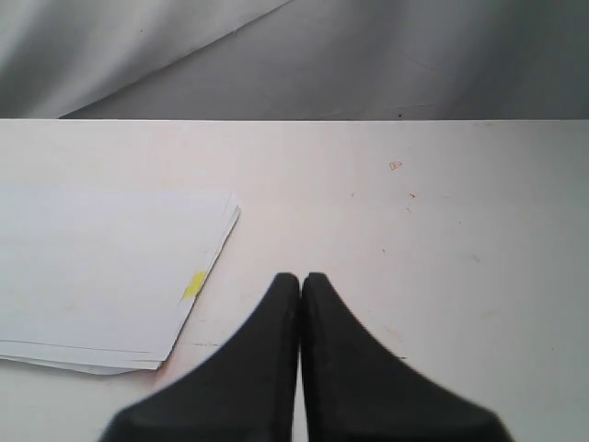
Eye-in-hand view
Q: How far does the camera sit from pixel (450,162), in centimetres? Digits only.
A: 54.0
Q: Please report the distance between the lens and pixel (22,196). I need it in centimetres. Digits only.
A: 51.0
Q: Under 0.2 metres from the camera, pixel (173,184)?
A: No.
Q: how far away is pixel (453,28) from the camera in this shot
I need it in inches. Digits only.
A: 32.3
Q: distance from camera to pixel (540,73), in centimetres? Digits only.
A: 83.8
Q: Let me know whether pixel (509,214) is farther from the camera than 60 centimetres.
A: No.
